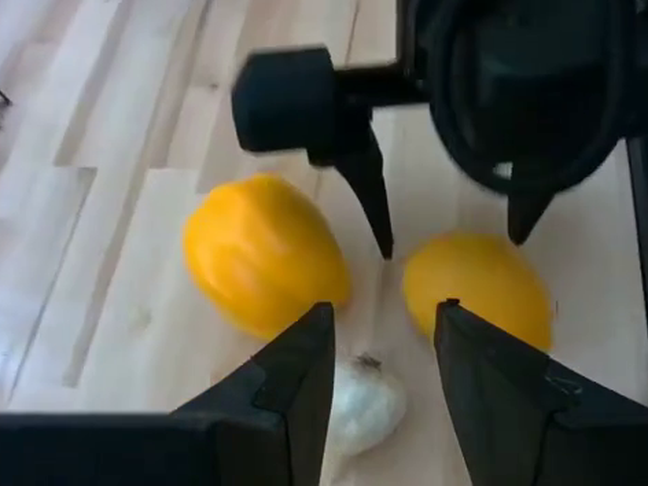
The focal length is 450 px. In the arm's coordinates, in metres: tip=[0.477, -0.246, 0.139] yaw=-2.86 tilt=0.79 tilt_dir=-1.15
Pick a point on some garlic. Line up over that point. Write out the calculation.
Garlic: pixel (367, 409)
Where the gripper would land: (401, 382)
Offset right in the image ≈ -0.015 m
Offset up in the image ≈ -0.013 m
Image right, in the arm's axes = (cos(yaw), sin(yaw)) = (cos(-2.86), sin(-2.86)) = (-0.961, -0.278)
Image up, in the arm's axes = (-sin(yaw), cos(yaw)) = (0.278, -0.961)
Move = offset right · image right + offset up · image up = -0.015 · (-0.961, -0.278) + (-0.013) · (0.278, -0.961) = (0.011, 0.017) m
Goal = tip + move = (0.477, -0.246) + (0.011, 0.017) = (0.488, -0.229) m
Distance to move = √(0.011² + 0.017²) = 0.02025 m
Lined up already (within 0.02 m)? 0.02025 ≥ 0.02, so no
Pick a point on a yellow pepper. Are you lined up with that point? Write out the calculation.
Yellow pepper: pixel (261, 247)
Where the gripper would land: (401, 382)
Offset right in the image ≈ -0.059 m
Offset up in the image ≈ 0.054 m
Image right, in the arm's axes = (cos(yaw), sin(yaw)) = (cos(-2.86), sin(-2.86)) = (-0.961, -0.278)
Image up, in the arm's axes = (-sin(yaw), cos(yaw)) = (0.278, -0.961)
Move = offset right · image right + offset up · image up = -0.059 · (-0.961, -0.278) + 0.054 · (0.278, -0.961) = (0.072, -0.035) m
Goal = tip + move = (0.477, -0.246) + (0.072, -0.035) = (0.549, -0.281) m
Distance to move = √(0.072² + (-0.035)²) = 0.080 m
Lined up (within 0.02 m)? 0.080 ≥ 0.02, so no
